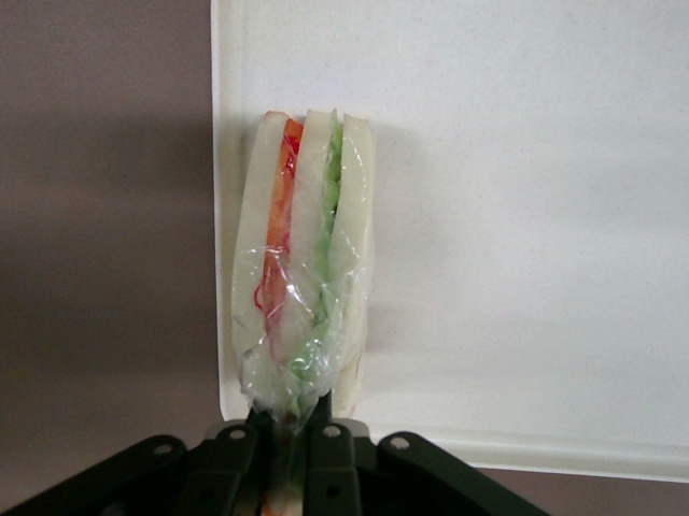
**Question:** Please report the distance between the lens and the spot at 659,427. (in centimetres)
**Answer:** About 25.9 centimetres.

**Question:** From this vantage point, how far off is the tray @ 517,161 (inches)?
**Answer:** About 7.9 inches.

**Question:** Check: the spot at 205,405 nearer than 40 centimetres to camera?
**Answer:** Yes.

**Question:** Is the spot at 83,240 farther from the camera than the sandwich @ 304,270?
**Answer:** Yes.

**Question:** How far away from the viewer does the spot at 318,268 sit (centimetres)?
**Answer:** About 12.8 centimetres.

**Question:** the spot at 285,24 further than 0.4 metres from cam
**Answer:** No.

